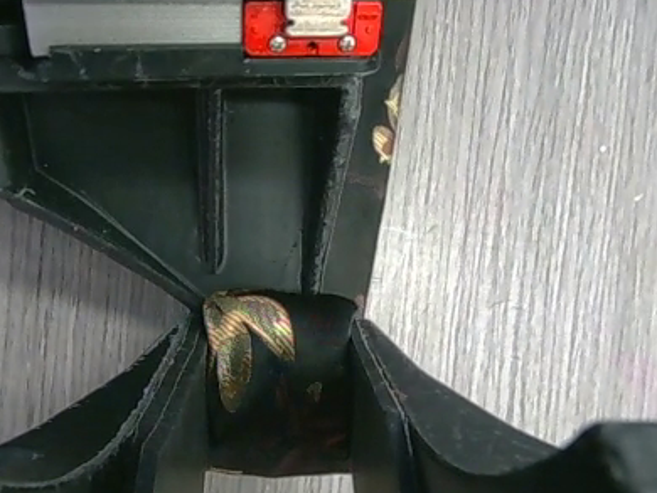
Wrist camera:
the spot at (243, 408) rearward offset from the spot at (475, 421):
4 cm.
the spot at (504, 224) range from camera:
19 cm.
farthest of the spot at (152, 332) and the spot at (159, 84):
The spot at (152, 332).
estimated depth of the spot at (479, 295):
19 cm.
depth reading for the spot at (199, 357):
12 cm.
